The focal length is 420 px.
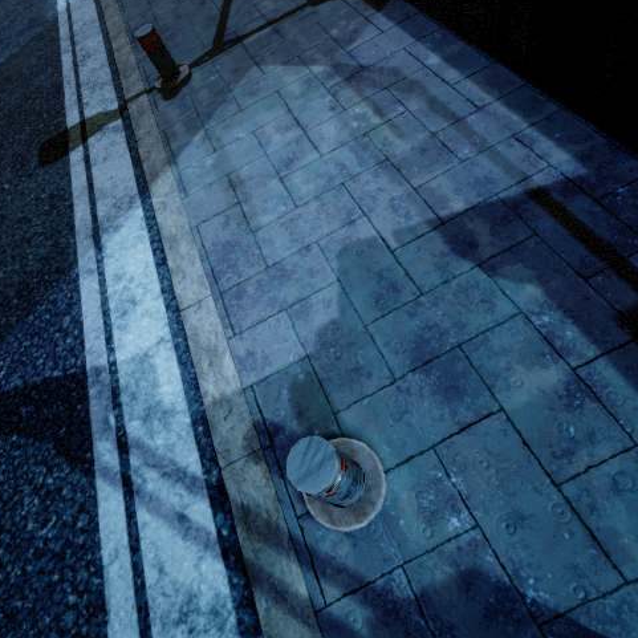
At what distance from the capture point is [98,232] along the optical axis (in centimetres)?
403

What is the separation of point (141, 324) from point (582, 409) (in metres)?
2.99

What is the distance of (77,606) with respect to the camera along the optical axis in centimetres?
246

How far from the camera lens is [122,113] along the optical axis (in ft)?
16.6

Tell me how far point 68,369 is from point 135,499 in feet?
4.20

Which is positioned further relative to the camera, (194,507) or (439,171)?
(439,171)

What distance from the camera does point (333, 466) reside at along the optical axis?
1.80 meters

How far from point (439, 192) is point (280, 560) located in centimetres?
255

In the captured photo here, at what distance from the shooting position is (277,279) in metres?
3.13

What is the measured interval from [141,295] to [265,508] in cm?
203

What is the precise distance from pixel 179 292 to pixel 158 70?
316 centimetres

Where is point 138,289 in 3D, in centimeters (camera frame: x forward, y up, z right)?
(352, 25, -150)

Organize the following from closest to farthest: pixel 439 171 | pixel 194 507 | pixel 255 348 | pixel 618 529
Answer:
pixel 618 529
pixel 194 507
pixel 255 348
pixel 439 171

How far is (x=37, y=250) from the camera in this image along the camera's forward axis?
4.19 meters

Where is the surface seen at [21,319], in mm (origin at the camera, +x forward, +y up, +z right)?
(3765, 7, -2631)

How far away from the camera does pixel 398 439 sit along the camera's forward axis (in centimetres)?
236

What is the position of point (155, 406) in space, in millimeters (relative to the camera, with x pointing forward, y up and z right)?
(2929, -591, -1114)

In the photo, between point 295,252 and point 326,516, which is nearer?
point 326,516

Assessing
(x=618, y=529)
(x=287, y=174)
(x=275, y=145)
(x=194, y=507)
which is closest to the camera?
(x=618, y=529)

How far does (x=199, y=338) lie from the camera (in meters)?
3.06

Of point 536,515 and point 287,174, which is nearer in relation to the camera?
point 536,515

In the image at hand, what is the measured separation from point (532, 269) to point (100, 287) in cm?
338

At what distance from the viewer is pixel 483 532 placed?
206cm
